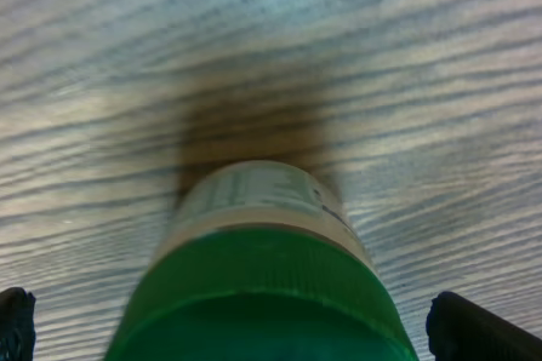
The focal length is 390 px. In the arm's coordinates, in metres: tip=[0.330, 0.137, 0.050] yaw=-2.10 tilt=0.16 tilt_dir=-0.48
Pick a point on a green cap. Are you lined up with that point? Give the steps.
Green cap: pixel (263, 303)
Where the gripper would land: (242, 216)
Error right in the picture ≈ 0.004 m
Error up in the picture ≈ 0.019 m (as if seen from straight overhead; perspective puts the point's pixel below the landing spot)
Picture right, in the arm's axes = (cos(yaw), sin(yaw)) = (cos(-2.10), sin(-2.10)) = (-0.505, -0.863)
Picture up, in the arm's axes = (-sin(yaw), cos(yaw)) = (0.863, -0.505)
Move = error right · picture right + error up · picture up = 0.004 · (-0.505, -0.863) + 0.019 · (0.863, -0.505) = (0.014, -0.013) m
New position = tip + move = (0.330, 0.137) + (0.014, -0.013) = (0.344, 0.124) m
Distance to move = √(0.014² + (-0.013)²) = 0.019 m
Lined up (within 0.02 m)? 0.019 < 0.02, so yes
